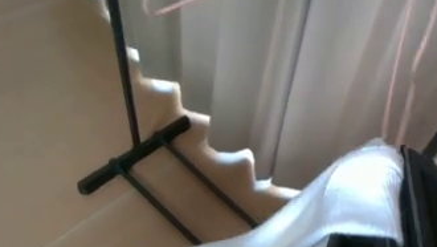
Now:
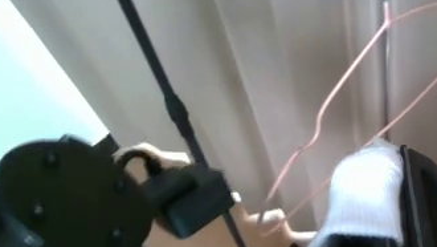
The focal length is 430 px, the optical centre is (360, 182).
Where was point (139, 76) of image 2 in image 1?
out of view
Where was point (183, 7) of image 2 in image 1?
out of view
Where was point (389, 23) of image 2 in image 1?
out of view
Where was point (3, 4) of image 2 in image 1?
out of view
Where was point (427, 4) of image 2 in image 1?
out of view
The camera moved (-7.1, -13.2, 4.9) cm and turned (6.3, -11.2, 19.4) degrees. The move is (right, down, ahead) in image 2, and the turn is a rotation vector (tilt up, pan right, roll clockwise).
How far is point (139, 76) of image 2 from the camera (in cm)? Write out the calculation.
Same point in image 1: out of view, so can't triangulate
Estimated depth ≈ 130.3 cm
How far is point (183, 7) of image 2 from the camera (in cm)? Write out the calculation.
Same point in image 1: out of view, so can't triangulate
Estimated depth ≈ 92.9 cm
